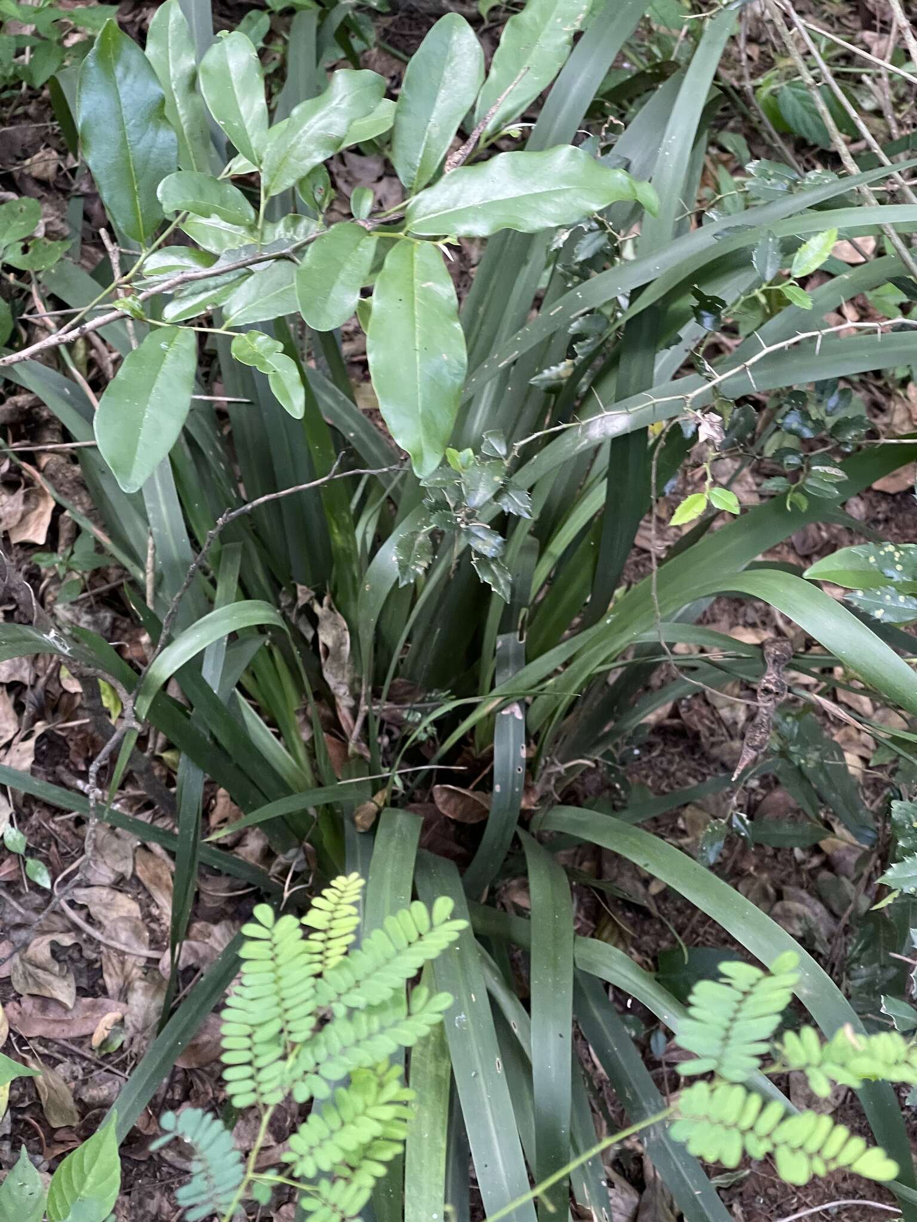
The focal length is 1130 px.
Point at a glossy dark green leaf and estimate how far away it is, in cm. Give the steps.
Pixel: (522, 193)
Edge pixels: (408, 210), (647, 184)
Size in the image = √((647 − 408)² + (210 − 184)²) = 240 px
Real size ≈ 9.1 cm
Distance from the camera = focal length × real size ÷ size in the image = 1130 × 9.1 ÷ 240 = 42.8 cm
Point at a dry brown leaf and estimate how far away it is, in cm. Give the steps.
Pixel: (58, 1017)
Edge pixels: (10, 1020), (114, 1007)
Size in the image = √((114 − 10)² + (1020 − 1007)²) = 105 px
Real size ≈ 7.1 cm
Distance from the camera = focal length × real size ÷ size in the image = 1130 × 7.1 ÷ 105 = 76.4 cm
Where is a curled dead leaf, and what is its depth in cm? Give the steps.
Pixel: (44, 971)
Edge pixels: (34, 937), (67, 1008)
Size in the image = √((67 − 34)² + (1008 − 937)²) = 78 px
Real size ≈ 5.4 cm
Distance from the camera = focal length × real size ÷ size in the image = 1130 × 5.4 ÷ 78 = 78.2 cm
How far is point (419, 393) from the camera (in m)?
0.405
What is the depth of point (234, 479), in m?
0.842
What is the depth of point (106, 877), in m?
0.824
